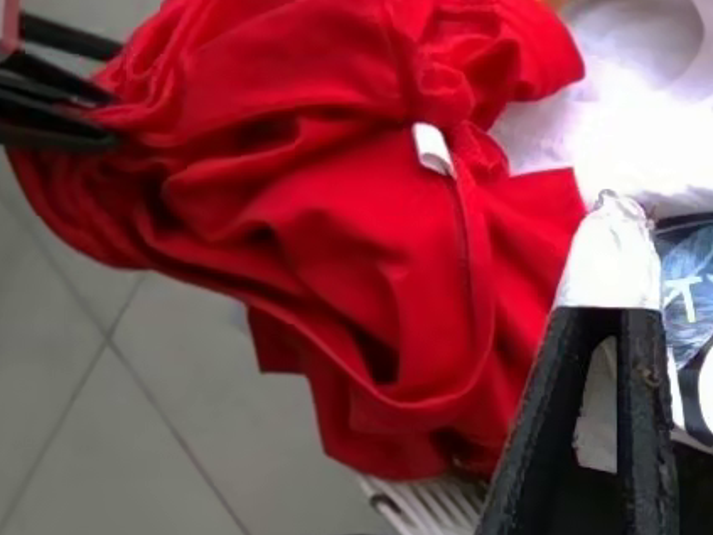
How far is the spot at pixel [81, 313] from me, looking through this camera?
about 127 cm

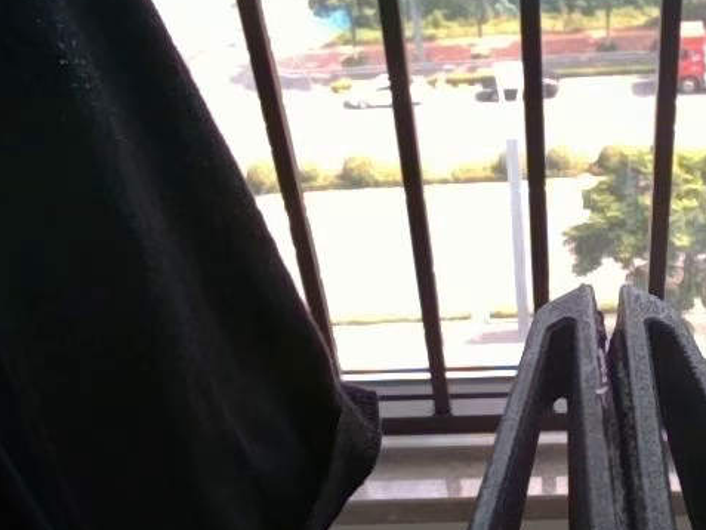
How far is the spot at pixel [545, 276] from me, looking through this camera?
about 104 cm

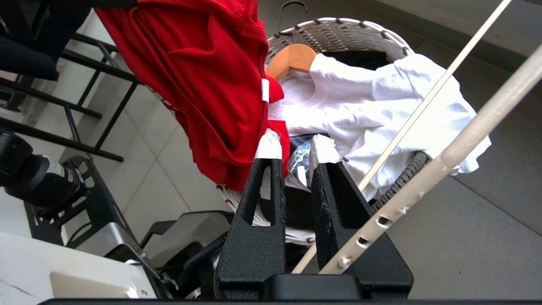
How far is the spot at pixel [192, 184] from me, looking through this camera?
about 100 cm

